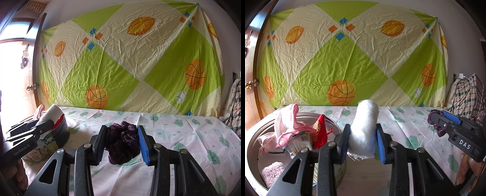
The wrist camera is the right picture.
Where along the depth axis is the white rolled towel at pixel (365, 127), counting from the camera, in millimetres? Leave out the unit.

103

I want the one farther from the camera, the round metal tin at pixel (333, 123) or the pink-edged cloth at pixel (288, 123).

round metal tin

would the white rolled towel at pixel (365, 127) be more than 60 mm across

No

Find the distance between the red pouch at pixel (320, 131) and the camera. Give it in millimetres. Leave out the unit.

198

